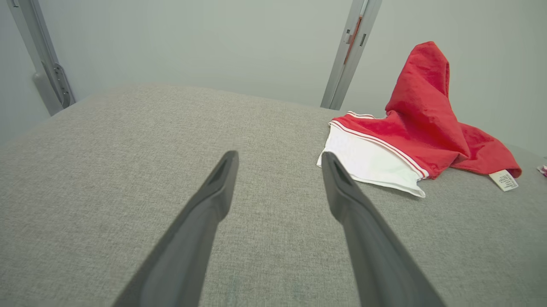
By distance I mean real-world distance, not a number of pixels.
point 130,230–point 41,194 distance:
10.5 cm
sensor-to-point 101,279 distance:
14.6 cm
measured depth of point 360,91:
72.6 cm
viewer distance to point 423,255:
19.6 cm
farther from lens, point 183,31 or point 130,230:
Point 183,31
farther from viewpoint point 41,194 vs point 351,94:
Point 351,94
